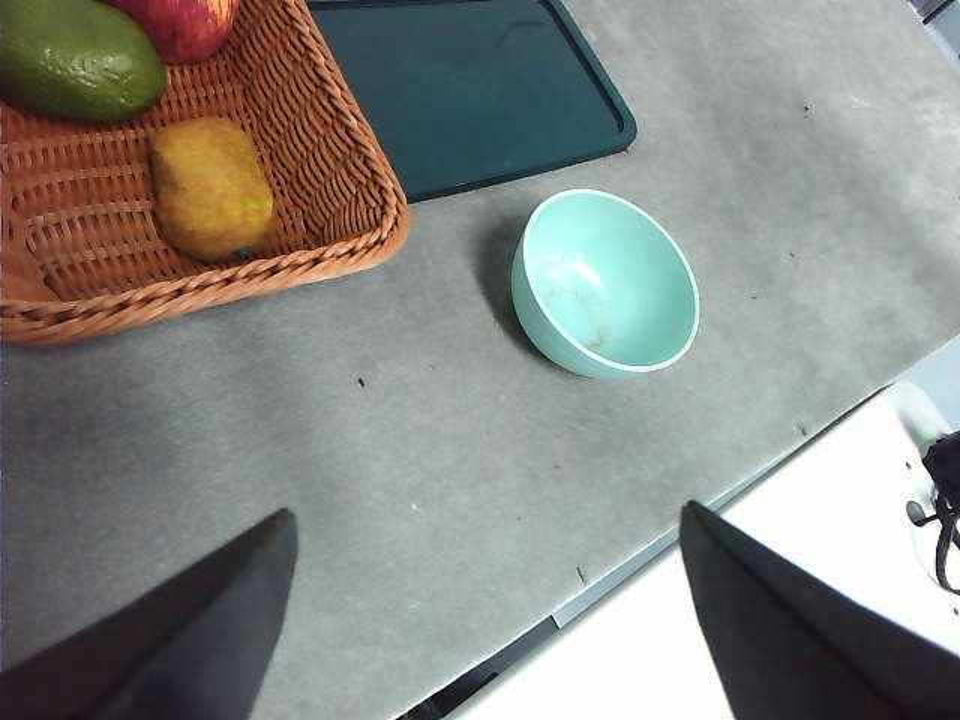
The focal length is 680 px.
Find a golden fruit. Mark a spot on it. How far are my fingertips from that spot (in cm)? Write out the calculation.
Where the fingertips would meet: pixel (496, 524), depth ≈ 12.3 cm
Golden fruit: pixel (212, 186), depth ≈ 32.3 cm
Forward = object depth - fingertip depth = 32.3 - 12.3 = 20.0 cm
Right of the fingertips ≈ -13.3 cm
Down from the fingertips ≈ -11.2 cm
Straight-line distance = √(forward² + right² + down²) = √(20.0² + (-13.3)² + (-11.2)²) = 26.5 cm
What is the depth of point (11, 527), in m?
0.28
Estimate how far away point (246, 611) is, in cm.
10.1
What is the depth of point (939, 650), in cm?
7.6
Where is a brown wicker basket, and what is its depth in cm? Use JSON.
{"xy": [323, 143], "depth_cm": 36.4}
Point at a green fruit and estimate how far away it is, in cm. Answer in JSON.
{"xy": [75, 62], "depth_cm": 31.1}
